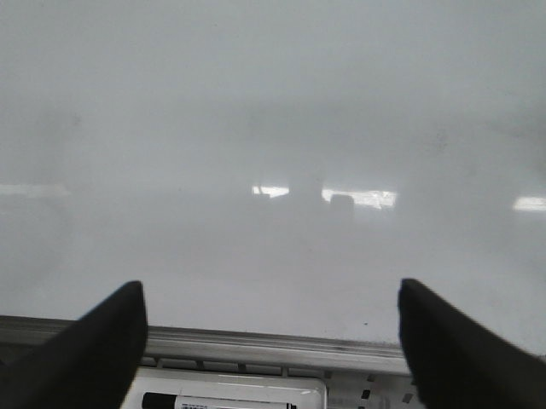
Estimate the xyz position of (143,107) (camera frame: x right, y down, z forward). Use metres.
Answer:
(-0.083, -0.055, 0.262)

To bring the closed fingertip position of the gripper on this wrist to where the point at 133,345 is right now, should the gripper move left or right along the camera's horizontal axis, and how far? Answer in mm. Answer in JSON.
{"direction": "left", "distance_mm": 36}

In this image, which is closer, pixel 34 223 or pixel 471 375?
pixel 471 375

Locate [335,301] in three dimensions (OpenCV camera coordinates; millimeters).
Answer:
(37, 67, 265)

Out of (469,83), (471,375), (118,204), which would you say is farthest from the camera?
(118,204)

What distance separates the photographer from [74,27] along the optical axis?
0.854ft

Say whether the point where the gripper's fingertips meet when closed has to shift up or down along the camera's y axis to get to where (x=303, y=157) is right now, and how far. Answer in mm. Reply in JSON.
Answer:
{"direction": "up", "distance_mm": 56}

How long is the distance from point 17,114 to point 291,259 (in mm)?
198

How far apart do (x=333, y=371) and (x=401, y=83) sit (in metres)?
0.18

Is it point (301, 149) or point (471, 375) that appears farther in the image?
point (301, 149)

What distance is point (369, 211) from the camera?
0.26 meters

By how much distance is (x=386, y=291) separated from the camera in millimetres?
262

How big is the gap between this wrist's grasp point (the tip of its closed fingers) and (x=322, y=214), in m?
0.15

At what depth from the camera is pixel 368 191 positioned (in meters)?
0.26

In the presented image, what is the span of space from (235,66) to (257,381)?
28.3 cm

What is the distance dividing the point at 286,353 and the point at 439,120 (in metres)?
0.17

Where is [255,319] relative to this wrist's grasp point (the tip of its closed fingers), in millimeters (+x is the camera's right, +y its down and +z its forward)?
(-14, 48, 152)

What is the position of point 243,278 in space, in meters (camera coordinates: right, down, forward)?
(-0.021, 0.053, 0.268)

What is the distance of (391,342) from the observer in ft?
0.87

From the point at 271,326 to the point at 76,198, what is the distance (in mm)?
151

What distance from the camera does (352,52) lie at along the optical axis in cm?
25.0

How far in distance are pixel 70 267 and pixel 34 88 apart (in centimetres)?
11.7

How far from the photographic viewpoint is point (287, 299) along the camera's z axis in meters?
0.27

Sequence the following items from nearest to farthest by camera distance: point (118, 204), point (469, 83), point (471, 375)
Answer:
1. point (471, 375)
2. point (469, 83)
3. point (118, 204)

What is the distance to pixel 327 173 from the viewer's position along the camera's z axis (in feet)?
0.85

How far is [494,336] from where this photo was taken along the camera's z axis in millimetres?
86
